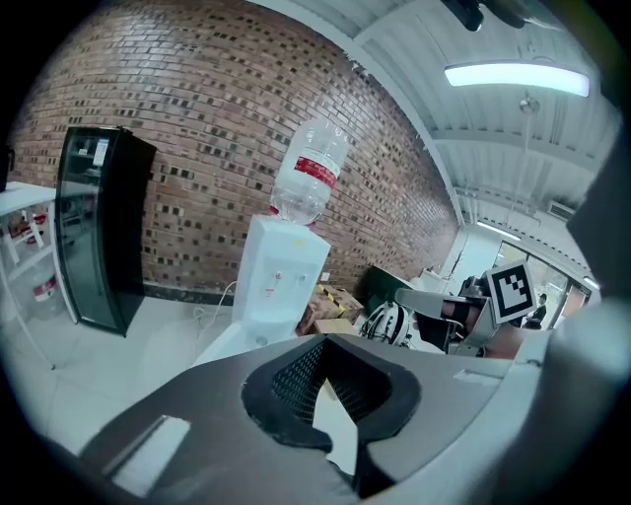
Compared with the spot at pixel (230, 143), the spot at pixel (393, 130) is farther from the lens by 0.47 meters.
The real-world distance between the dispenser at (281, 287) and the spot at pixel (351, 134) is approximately 1.27 meters.
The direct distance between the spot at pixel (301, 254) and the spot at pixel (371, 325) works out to 1.01 meters.
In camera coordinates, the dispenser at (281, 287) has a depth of 0.59 meters.
